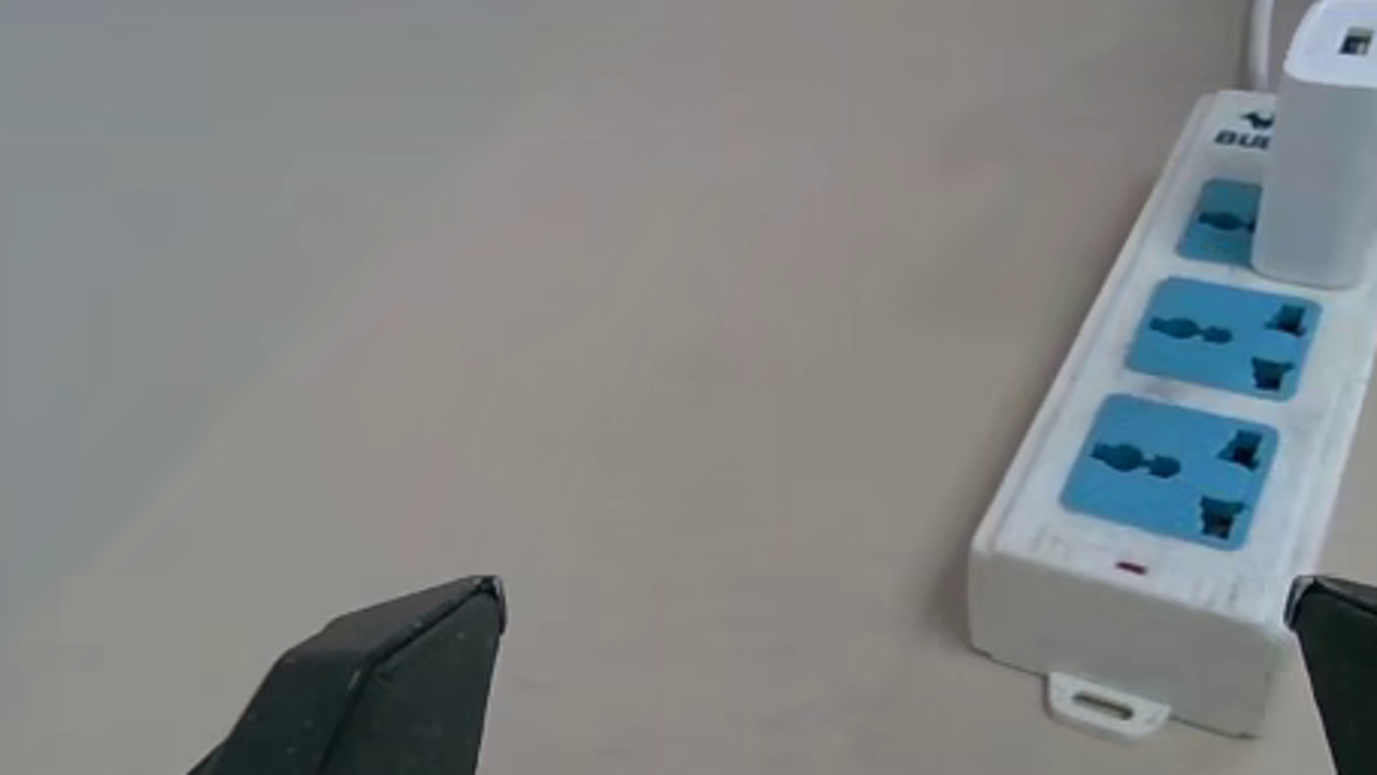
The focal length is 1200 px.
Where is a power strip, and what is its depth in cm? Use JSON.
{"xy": [1166, 494], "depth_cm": 21.1}
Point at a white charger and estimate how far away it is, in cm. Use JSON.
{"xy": [1357, 43], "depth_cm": 22.5}
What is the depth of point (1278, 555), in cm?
20.0
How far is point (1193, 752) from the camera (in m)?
0.214
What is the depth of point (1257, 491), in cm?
20.8
